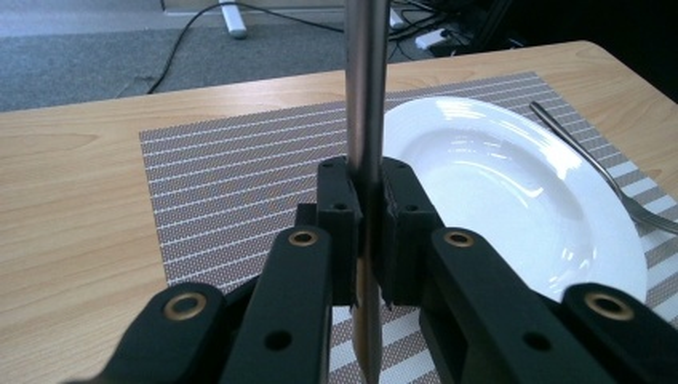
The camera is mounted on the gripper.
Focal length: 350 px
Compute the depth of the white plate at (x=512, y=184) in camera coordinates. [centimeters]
Approximately 29.4 cm.
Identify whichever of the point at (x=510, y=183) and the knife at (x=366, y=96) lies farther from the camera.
The point at (x=510, y=183).
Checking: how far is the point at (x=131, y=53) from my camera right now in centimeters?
Approximately 126.4 cm.
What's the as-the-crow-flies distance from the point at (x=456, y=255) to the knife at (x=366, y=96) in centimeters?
Approximately 4.3 cm.
